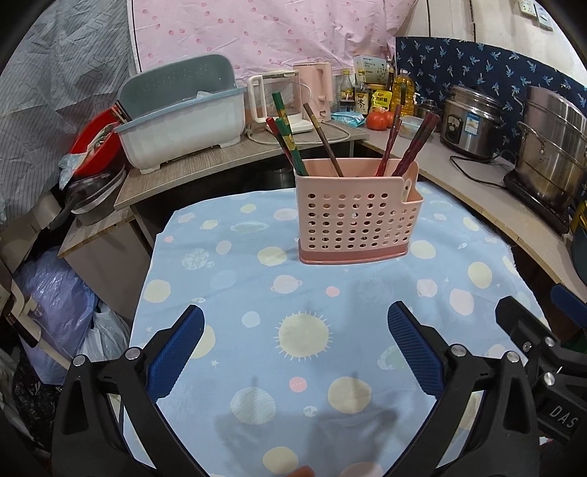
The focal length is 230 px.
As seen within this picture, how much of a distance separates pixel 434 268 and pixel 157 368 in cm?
38.1

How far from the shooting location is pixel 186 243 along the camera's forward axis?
0.401m

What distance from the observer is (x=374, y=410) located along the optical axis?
7.06 inches

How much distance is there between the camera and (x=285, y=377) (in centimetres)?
22.0

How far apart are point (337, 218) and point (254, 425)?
0.273 m

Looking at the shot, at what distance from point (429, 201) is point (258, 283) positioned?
435 mm

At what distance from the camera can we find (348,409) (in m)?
0.185

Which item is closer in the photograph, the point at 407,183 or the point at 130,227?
the point at 407,183

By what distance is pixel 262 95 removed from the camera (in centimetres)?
62.8

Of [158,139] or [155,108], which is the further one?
[155,108]

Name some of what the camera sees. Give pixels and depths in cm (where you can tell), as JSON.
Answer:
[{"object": "blue spotted tablecloth", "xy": [301, 334], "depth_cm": 26.1}, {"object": "steel steamer pot", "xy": [554, 143]}, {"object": "blue-grey dish rack", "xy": [183, 121], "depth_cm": 50.6}, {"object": "kettle", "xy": [288, 90], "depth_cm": 75.6}, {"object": "rice cooker", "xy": [473, 121]}, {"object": "pink perforated utensil holder", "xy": [358, 217], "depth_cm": 29.3}]

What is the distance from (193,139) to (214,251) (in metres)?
0.385

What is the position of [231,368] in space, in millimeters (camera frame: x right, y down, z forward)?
(-74, 153, 229)

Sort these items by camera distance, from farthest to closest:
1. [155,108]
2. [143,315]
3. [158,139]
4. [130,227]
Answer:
[155,108] → [130,227] → [158,139] → [143,315]

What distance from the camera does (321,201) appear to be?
28.1 centimetres

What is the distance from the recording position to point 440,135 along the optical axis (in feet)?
2.424

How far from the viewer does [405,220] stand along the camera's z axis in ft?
0.999

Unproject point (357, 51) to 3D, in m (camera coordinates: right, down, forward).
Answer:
(0.337, -0.986, 0.853)
